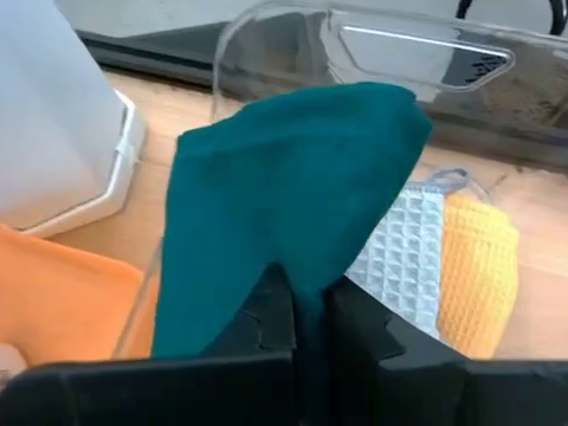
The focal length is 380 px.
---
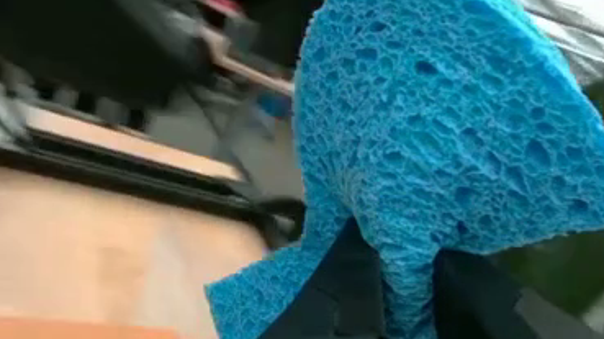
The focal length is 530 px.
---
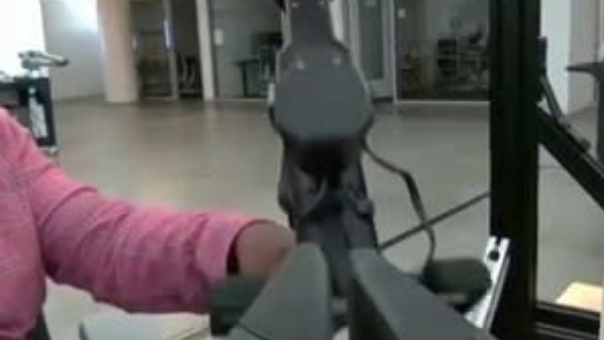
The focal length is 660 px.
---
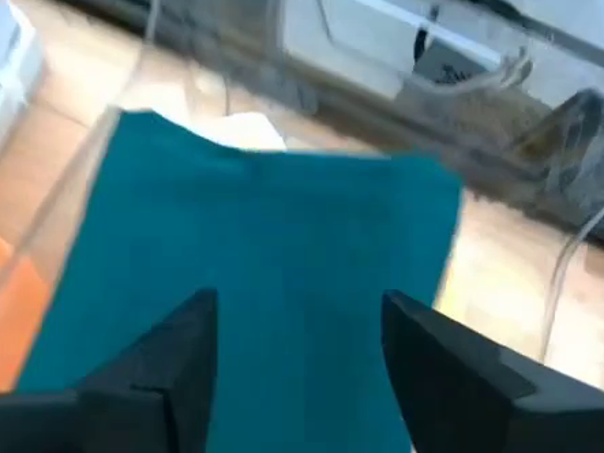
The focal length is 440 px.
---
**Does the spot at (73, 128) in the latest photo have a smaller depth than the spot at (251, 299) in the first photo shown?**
no

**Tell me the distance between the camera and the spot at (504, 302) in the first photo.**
around 217 mm

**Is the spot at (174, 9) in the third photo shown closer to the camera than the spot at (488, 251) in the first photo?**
no

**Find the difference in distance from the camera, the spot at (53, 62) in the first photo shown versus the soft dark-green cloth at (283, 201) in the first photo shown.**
around 68 mm

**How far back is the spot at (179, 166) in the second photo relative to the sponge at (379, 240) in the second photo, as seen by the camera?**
around 631 mm

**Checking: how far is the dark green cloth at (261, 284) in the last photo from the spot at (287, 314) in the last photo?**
around 16 mm

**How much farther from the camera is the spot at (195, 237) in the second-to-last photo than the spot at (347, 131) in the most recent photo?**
295 mm

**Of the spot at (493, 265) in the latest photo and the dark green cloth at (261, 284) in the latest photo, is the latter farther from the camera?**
no

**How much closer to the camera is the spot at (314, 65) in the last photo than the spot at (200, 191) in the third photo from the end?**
402 mm

